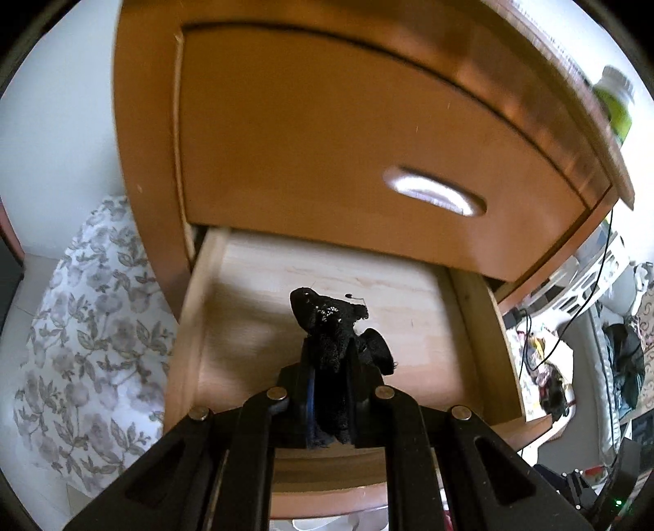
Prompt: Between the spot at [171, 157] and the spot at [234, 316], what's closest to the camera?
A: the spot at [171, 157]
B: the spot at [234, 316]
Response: A

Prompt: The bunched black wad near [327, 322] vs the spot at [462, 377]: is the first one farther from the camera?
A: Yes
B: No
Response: B

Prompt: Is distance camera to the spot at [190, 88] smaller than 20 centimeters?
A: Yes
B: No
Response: A

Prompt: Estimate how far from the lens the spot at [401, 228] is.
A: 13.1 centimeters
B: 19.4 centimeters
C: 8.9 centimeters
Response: B

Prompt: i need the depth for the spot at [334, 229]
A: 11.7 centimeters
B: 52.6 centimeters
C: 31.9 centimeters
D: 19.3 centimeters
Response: D

